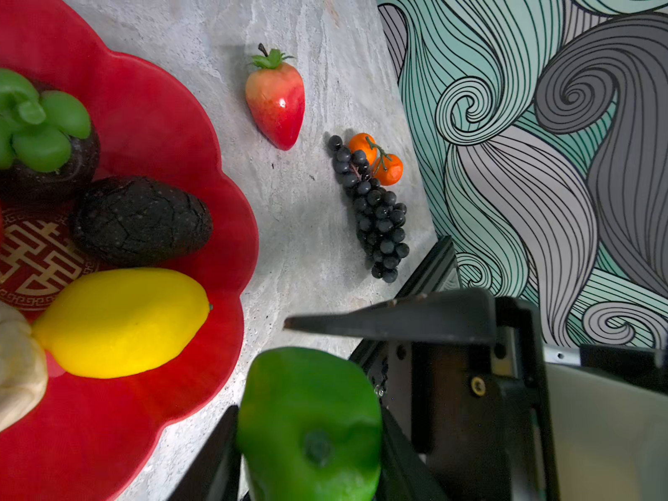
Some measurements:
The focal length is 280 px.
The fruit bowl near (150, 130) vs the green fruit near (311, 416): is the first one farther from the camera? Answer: yes
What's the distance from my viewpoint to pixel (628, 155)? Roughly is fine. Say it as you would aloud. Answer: forty-nine centimetres
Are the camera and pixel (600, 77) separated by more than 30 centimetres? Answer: yes
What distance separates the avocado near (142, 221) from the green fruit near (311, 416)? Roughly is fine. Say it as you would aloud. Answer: fourteen centimetres
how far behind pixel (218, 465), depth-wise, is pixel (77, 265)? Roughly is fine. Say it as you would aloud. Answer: ten centimetres
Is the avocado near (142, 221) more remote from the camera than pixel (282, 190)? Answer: no
